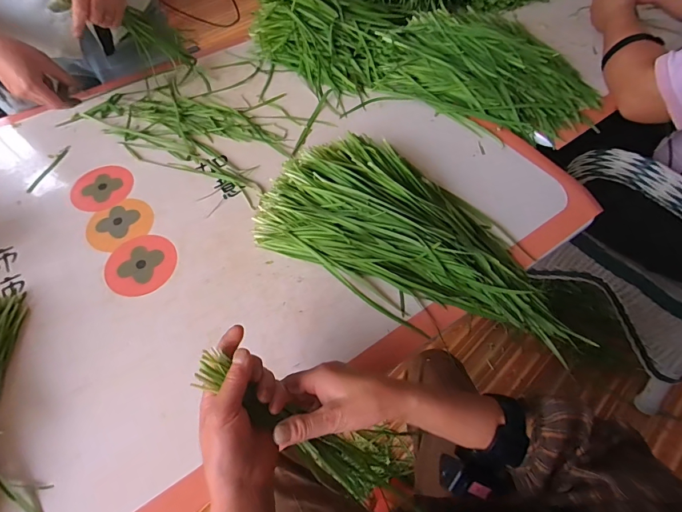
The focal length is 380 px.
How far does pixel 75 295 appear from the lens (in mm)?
493

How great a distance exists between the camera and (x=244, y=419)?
0.319 metres

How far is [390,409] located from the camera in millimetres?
336

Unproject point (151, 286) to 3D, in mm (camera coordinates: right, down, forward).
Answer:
(-252, 41, 501)

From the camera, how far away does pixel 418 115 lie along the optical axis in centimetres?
68.2

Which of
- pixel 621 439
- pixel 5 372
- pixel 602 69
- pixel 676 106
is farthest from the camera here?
pixel 602 69

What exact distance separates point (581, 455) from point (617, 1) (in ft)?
2.956

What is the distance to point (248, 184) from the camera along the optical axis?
0.594 metres

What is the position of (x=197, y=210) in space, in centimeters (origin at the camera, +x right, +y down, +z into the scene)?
(-21.8, -6.9, 57.3)

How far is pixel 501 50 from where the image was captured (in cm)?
68.0

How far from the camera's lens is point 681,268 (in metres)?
0.858

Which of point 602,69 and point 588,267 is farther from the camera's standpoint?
point 588,267

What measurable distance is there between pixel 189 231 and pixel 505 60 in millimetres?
608

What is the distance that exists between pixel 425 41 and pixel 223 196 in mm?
485

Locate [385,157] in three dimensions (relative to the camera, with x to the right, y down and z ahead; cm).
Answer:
(6.7, -14.7, 56.2)

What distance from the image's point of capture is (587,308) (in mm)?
1282

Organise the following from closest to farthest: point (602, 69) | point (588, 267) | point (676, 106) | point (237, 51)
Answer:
point (676, 106)
point (602, 69)
point (237, 51)
point (588, 267)

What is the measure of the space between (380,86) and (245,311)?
19.30 inches

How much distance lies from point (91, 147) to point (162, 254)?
0.961 feet

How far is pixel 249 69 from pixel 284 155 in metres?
0.284

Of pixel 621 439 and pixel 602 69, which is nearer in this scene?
pixel 621 439

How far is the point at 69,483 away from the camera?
1.245ft

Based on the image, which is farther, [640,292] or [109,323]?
[640,292]
